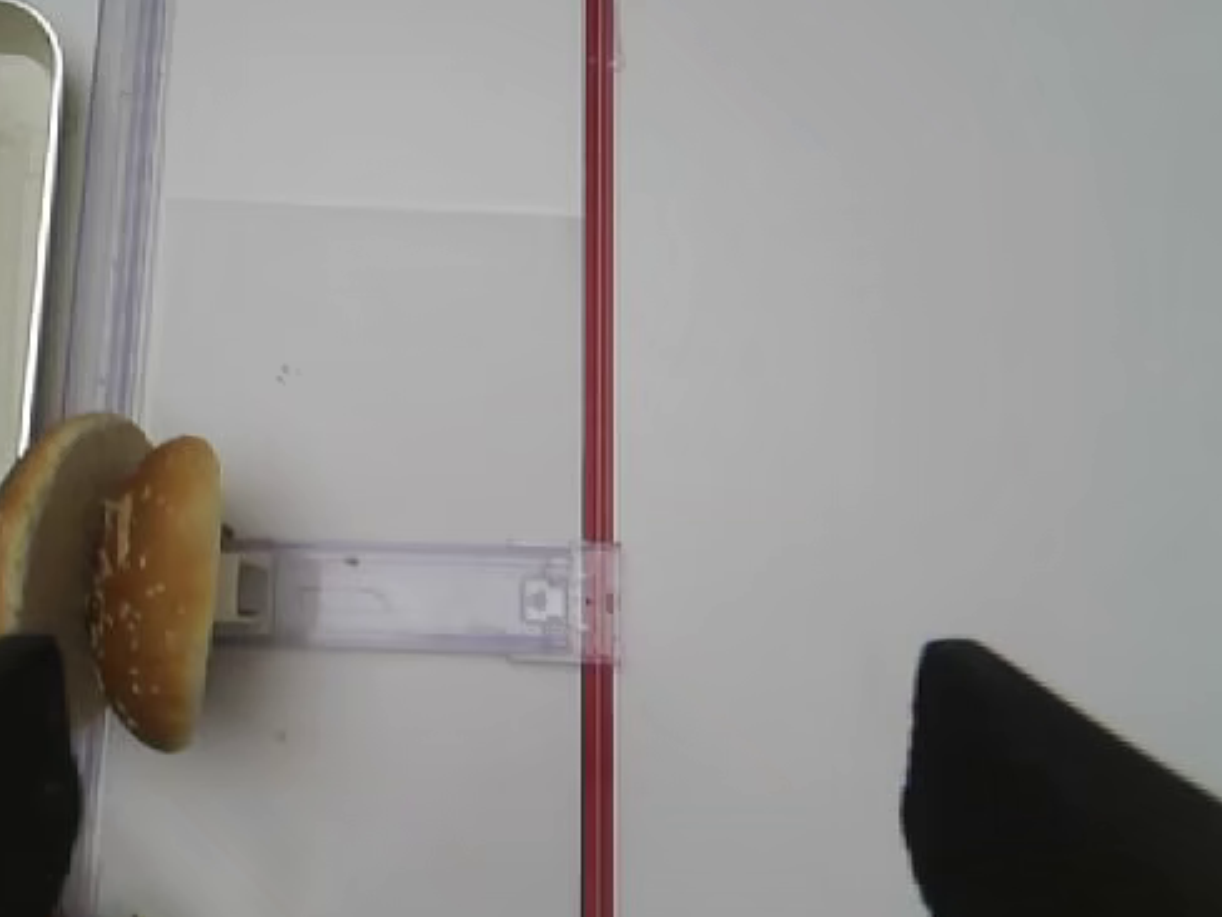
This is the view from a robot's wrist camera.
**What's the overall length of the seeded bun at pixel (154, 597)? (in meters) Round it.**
About 0.08 meters

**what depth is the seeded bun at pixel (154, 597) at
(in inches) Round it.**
About 13 inches

